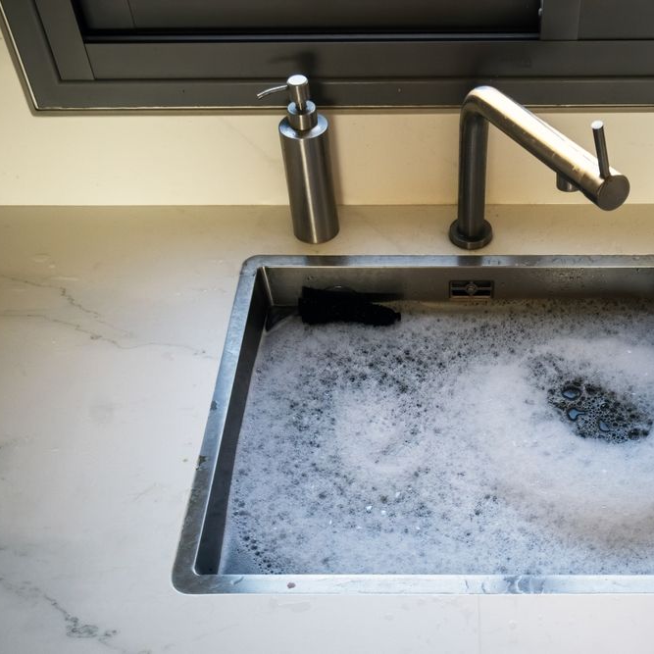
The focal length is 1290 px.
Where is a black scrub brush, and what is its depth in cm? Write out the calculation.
Pixel: (342, 308)
Edges: (299, 302), (400, 316)
Span in the image = √((400 − 299)² + (316 − 302)²) = 102 px
Physical span ≈ 10.9 cm
Distance = focal length × physical span / span in the image = 1290 × 10.9 / 102 = 137.9 cm
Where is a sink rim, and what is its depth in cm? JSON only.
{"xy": [480, 583], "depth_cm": 111.1}
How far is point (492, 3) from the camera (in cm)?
134.4
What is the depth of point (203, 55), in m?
1.350
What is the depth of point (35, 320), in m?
1.320
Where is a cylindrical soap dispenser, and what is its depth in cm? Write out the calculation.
Pixel: (307, 163)
Edges: (293, 75), (319, 241)
Span in the image = √((319 − 293)² + (241 − 75)²) = 168 px
Physical span ≈ 17.4 cm
Distance = focal length × physical span / span in the image = 1290 × 17.4 / 168 = 133.6 cm
